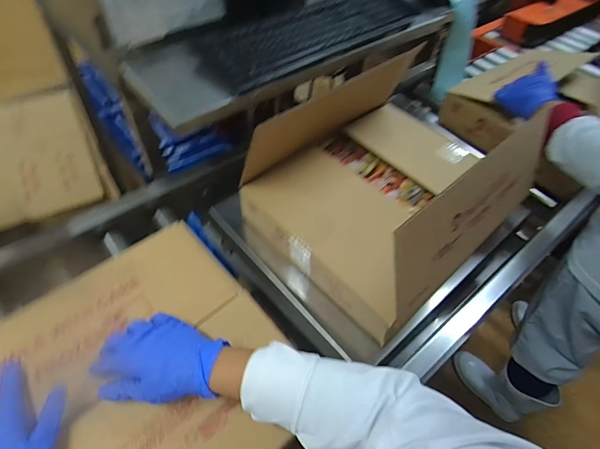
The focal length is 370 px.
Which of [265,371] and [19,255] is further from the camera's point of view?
[19,255]

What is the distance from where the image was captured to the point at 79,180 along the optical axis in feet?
4.42

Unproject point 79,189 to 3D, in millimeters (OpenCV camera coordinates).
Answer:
(-788, -124, 1330)

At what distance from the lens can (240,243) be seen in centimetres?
68.3

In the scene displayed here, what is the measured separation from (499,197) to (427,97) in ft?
1.86

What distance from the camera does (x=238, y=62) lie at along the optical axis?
2.030ft

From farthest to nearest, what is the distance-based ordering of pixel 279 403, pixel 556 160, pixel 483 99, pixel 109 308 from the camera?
1. pixel 483 99
2. pixel 556 160
3. pixel 109 308
4. pixel 279 403

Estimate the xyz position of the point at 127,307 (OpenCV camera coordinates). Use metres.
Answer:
(-0.228, 0.110, 0.491)

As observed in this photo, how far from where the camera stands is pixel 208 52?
63.5cm

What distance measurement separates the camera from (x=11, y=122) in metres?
1.51

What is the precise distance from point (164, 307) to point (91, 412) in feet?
0.45

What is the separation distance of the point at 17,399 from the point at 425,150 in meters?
0.78

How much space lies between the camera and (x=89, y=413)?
410 mm

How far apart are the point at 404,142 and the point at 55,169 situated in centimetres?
124.8

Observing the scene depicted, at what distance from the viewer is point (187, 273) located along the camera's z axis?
52.0 cm

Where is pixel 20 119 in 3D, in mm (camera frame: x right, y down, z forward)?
(-1151, -434, 1533)

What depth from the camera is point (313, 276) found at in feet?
2.05

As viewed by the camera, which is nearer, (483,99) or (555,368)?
(483,99)

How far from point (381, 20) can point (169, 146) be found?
145.8 cm

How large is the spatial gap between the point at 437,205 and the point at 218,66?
0.42 m

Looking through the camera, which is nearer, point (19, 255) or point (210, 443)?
point (210, 443)

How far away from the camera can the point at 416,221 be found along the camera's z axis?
413mm

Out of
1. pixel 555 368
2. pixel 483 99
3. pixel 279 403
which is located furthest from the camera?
pixel 555 368
